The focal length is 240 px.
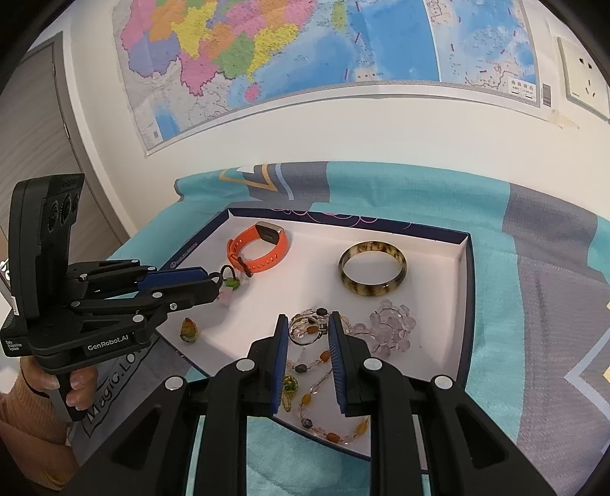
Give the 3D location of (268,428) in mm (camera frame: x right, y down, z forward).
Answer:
(-26, 109, 125)

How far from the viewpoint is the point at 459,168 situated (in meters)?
0.233

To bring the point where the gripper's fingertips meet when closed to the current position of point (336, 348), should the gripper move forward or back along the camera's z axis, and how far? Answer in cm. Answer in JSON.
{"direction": "back", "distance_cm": 3.4}

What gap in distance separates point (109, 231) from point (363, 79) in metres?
1.486

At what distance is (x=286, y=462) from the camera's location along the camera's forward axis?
0.106 meters

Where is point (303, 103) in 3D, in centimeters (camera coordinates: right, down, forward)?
(-0.5, -23.0, 27.9)

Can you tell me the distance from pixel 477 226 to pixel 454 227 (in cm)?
3.1

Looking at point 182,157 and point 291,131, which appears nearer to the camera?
point 291,131

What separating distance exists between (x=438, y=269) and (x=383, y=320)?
77 mm

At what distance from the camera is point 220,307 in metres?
0.213

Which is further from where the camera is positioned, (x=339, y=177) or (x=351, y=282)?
(x=339, y=177)

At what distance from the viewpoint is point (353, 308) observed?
18.1cm

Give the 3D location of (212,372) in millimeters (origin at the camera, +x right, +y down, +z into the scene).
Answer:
(-76, 87, 162)

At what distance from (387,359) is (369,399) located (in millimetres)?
86

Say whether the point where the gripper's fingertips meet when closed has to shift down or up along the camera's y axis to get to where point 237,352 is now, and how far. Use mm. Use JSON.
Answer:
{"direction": "down", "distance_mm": 35}

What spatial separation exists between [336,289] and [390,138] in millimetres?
211

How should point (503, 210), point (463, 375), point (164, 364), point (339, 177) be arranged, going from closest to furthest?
point (463, 375) → point (164, 364) → point (503, 210) → point (339, 177)

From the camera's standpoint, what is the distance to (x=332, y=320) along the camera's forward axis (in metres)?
0.116

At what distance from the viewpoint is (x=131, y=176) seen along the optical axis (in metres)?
0.732

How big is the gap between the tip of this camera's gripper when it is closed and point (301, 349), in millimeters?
44

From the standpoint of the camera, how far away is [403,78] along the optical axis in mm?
195

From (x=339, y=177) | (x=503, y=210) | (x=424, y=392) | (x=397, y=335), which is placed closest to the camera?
(x=424, y=392)

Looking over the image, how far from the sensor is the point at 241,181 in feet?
1.346

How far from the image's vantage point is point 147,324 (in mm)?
108

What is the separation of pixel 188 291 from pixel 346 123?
279mm

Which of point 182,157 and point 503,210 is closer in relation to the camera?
point 503,210

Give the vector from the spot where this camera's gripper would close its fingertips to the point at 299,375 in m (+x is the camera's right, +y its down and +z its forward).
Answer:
(-0.007, 0.041, 0.020)
